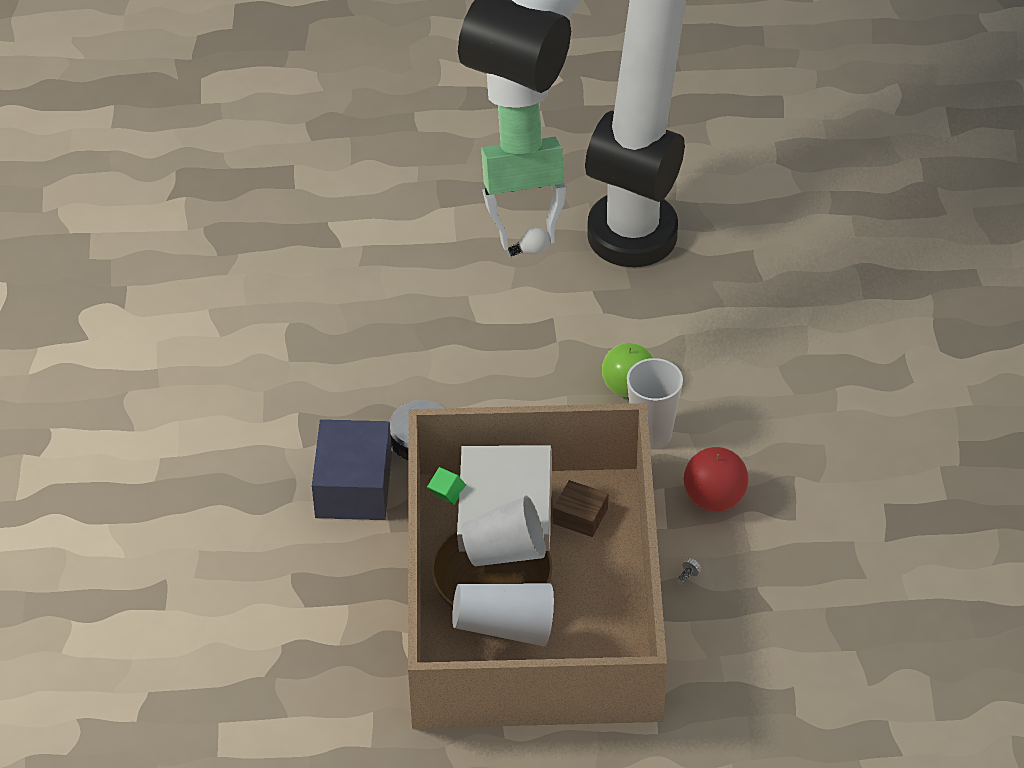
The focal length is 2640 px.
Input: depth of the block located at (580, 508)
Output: ~3.32 meters
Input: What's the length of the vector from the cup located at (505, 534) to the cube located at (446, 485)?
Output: ~0.13 meters
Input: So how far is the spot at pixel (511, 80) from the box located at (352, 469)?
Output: ~0.54 meters
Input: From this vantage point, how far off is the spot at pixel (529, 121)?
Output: ~3.20 meters
